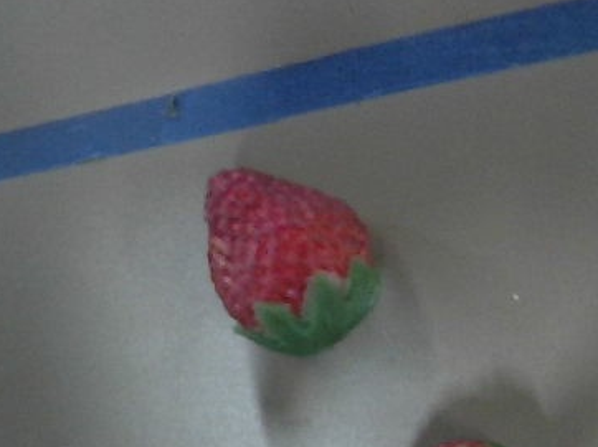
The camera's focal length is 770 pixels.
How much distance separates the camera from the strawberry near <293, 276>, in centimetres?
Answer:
approximately 14.5 cm
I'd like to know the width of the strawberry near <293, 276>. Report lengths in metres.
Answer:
approximately 0.031 m
